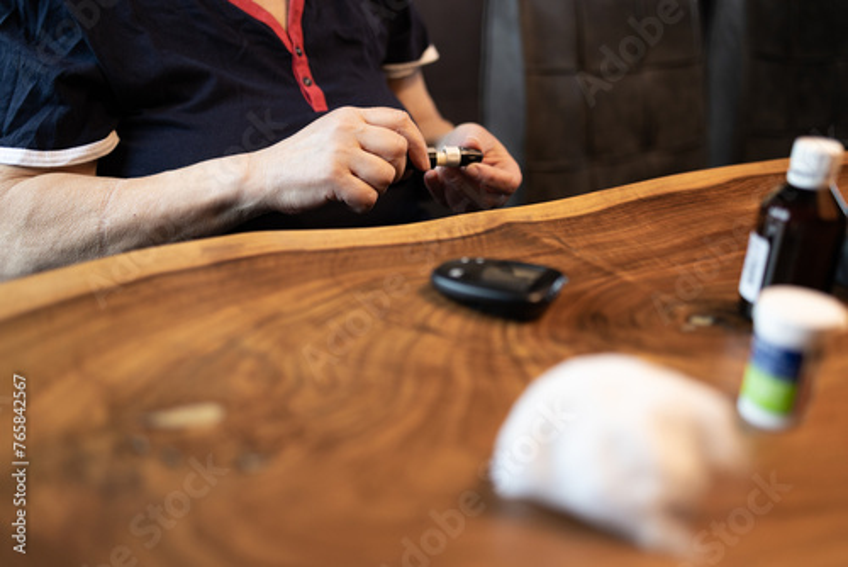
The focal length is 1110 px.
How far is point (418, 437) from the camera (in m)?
0.616
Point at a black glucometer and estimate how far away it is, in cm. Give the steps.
Location: (499, 286)
Edges: (431, 277), (558, 292)
Span in pixels = √((558 − 431)² + (292 − 277)²) = 128 px
Physical span ≈ 8.4 cm
Depth = focal length × physical span / span in pixels = 1110 × 8.4 / 128 = 72.8 cm
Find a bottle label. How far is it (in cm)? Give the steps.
Location: (774, 377)
Edges: (769, 343), (779, 415)
Span in pixels = √((779 − 769)² + (415 − 343)²) = 73 px
Physical span ≈ 4.0 cm
Depth = focal length × physical span / span in pixels = 1110 × 4.0 / 73 = 60.8 cm
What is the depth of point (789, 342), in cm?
60.7
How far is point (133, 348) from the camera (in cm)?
67.2
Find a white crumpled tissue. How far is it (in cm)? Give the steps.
Location: (619, 447)
Edges: (497, 437), (745, 460)
Span in pixels = √((745 − 497)² + (460 − 437)²) = 249 px
Physical span ≈ 13.1 cm
Depth = focal length × physical span / span in pixels = 1110 × 13.1 / 249 = 58.4 cm
